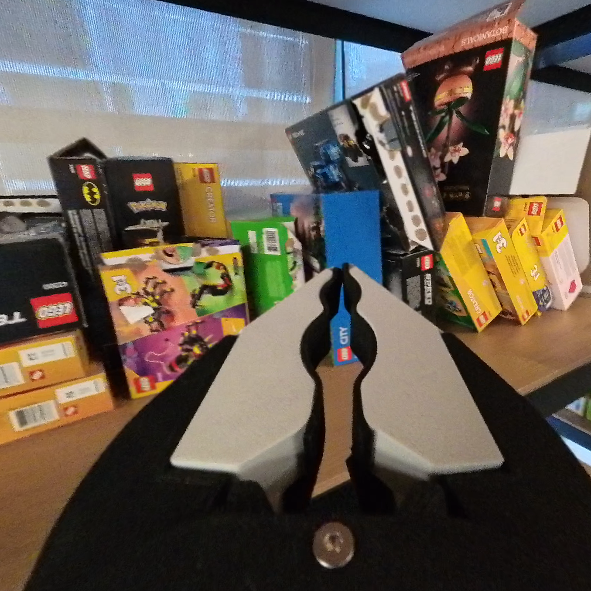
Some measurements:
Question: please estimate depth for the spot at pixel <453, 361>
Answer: around 0.08 m

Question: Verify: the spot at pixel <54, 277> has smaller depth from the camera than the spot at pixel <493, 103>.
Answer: yep

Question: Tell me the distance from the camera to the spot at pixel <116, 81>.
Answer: around 0.68 m

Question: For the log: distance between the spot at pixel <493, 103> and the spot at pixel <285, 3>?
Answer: around 0.51 m

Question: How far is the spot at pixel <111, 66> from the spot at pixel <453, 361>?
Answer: around 0.80 m

